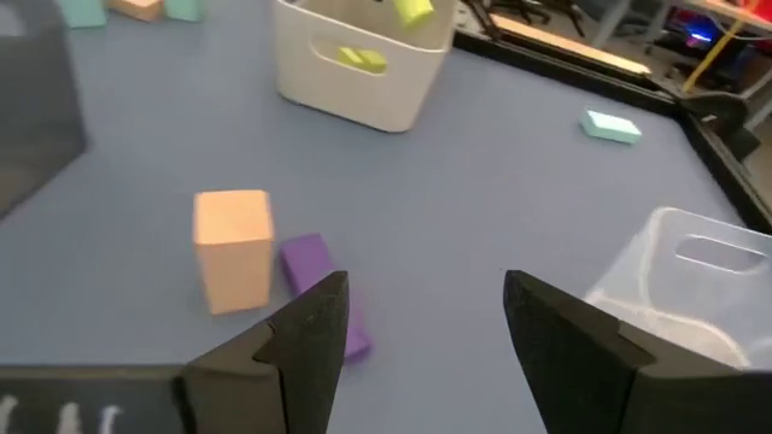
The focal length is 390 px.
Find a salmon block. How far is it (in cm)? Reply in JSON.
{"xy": [233, 251], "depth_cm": 16.4}
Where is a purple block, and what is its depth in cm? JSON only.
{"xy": [311, 271], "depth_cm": 21.1}
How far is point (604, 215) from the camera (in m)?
0.34
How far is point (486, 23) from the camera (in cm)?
51.3
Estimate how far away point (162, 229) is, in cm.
22.2
